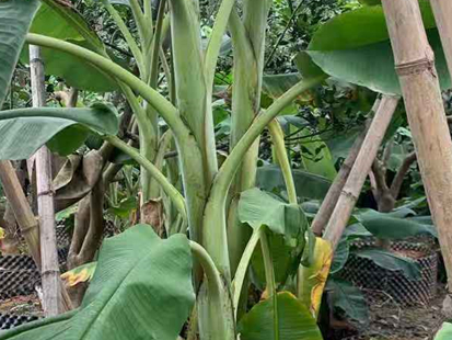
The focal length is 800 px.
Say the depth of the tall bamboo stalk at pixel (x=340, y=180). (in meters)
Around 3.463 m

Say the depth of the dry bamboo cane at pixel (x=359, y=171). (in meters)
Around 3.052 m

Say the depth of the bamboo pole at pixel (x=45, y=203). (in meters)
Around 2.753 m

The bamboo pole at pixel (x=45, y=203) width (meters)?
Around 0.053 m

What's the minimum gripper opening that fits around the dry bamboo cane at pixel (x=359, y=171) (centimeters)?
Around 5.6 cm

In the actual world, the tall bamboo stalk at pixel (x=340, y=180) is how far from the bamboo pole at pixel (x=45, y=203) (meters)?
Around 1.303 m

